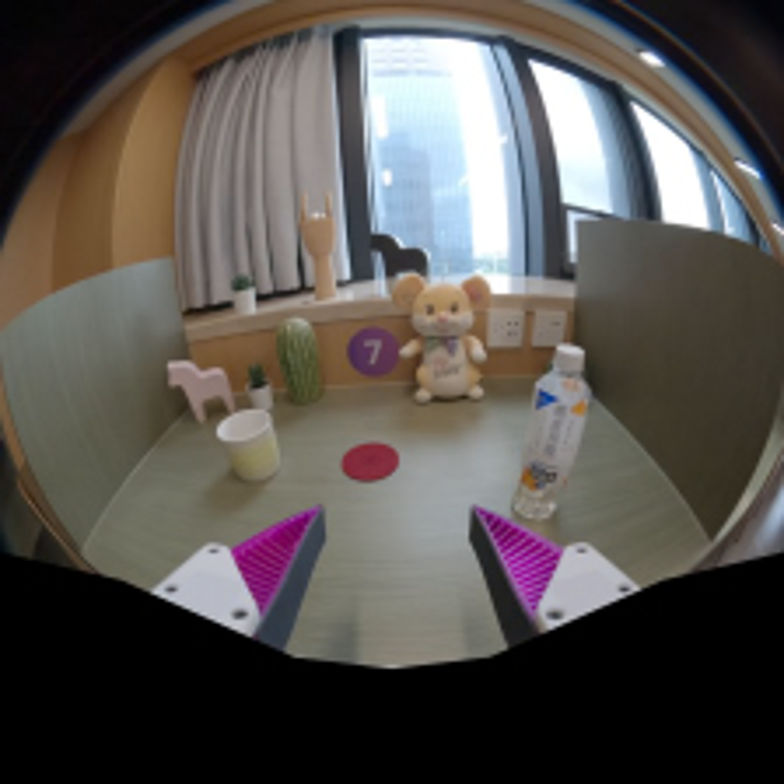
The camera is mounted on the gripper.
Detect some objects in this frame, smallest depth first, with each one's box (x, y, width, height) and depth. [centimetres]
- clear plastic bottle: [511, 343, 81, 175], 26.5 cm
- pale yellow cup: [217, 410, 63, 73], 39.9 cm
- red round coaster: [343, 444, 56, 39], 46.6 cm
- mouse plush toy: [392, 273, 98, 129], 55.5 cm
- pink horse figurine: [168, 360, 66, 64], 58.7 cm
- green cactus: [276, 318, 46, 88], 59.8 cm
- green cactus: [248, 364, 18, 24], 62.2 cm
- small potted plant: [231, 273, 25, 42], 63.5 cm
- small potted plant: [245, 364, 28, 46], 63.7 cm
- wooden hand model: [301, 192, 35, 109], 65.5 cm
- white power socket: [532, 312, 35, 34], 65.7 cm
- white power socket: [486, 308, 39, 38], 65.9 cm
- purple round sticker: [346, 329, 53, 45], 69.3 cm

